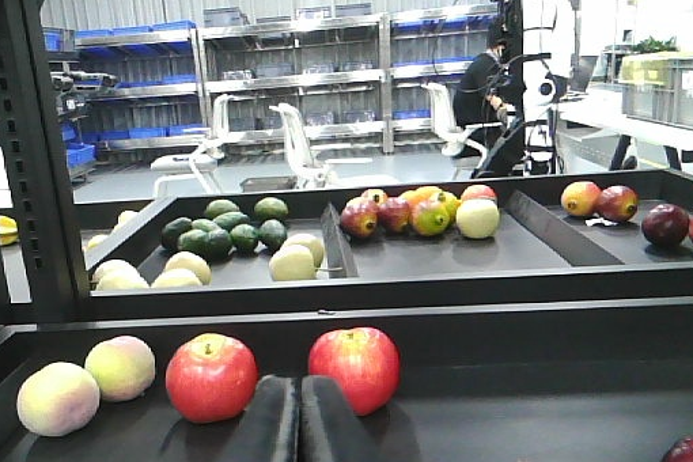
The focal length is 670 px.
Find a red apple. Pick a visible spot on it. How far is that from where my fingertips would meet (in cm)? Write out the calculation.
Where the fingertips would meet: at (295, 428), depth ≈ 12.0 cm
Red apple: at (360, 358), depth ≈ 69.4 cm
Ahead = object depth - fingertip depth = 69.4 - 12.0 = 57.4 cm
Right of the fingertips ≈ 6.8 cm
Down from the fingertips ≈ 7.0 cm
Straight-line distance = sqrt(ahead^2 + right^2 + down^2) = sqrt(57.4^2 + 6.8^2 + 7.0^2) = 58.2 cm
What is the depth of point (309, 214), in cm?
161.6
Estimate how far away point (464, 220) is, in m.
1.331
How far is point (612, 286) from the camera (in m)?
0.888
